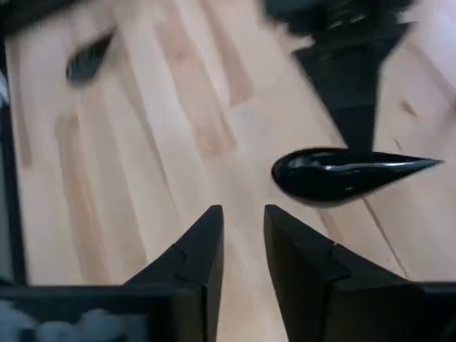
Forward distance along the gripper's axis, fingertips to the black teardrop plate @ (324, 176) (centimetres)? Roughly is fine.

7 cm.

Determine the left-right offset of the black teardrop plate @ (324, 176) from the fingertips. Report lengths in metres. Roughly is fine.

Right by 0.05 m.

